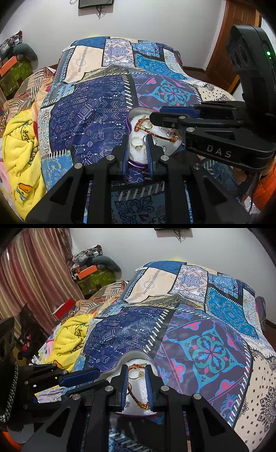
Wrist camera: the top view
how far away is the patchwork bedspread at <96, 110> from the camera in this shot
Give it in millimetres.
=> 187 millimetres
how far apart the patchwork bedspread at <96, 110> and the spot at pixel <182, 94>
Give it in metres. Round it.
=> 0.21 metres
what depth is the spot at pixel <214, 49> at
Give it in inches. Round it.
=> 55 inches
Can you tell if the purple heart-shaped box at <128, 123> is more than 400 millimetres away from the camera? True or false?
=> false
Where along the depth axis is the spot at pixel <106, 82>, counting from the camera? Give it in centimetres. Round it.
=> 24 centimetres
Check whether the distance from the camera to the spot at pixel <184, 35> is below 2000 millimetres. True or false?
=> true
